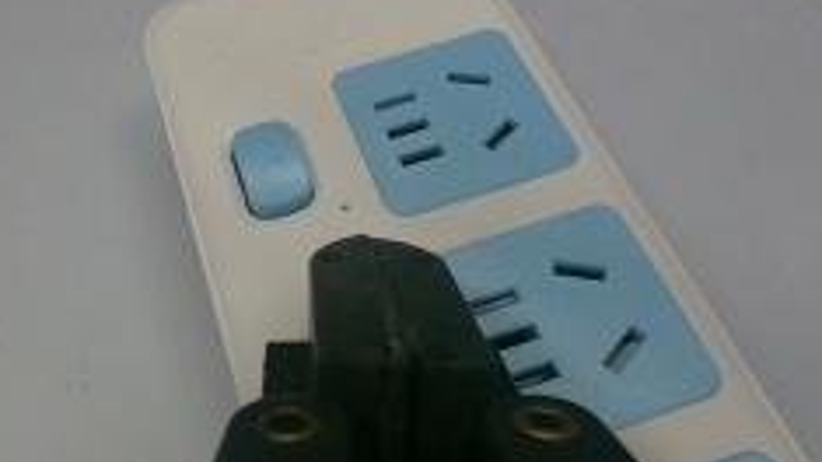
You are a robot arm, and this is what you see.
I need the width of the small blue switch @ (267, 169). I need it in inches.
0.5 inches.
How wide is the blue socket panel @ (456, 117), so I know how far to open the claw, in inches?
1.3 inches.
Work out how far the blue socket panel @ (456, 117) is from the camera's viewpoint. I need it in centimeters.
13.2 centimeters.
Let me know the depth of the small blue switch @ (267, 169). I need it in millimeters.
128 millimeters.
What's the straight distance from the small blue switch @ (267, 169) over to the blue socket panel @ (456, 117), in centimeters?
3.4 centimeters.
